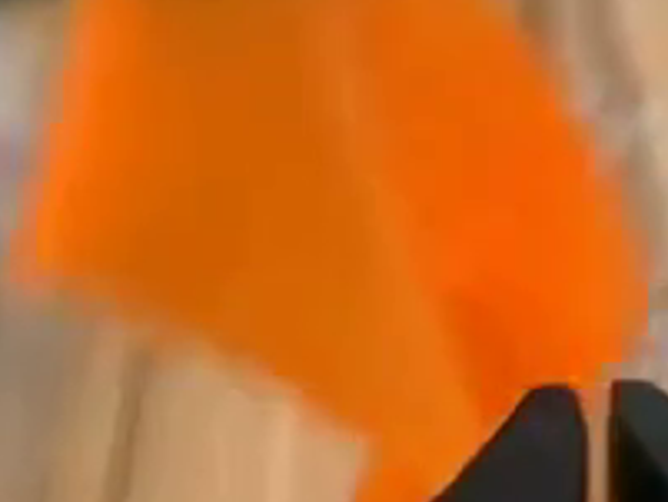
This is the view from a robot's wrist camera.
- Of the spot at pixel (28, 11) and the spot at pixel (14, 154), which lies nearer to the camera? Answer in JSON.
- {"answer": "spot at pixel (14, 154)"}
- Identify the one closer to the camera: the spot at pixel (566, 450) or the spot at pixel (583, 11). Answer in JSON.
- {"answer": "spot at pixel (566, 450)"}
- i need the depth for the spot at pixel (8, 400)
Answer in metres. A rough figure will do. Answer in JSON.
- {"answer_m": 0.51}
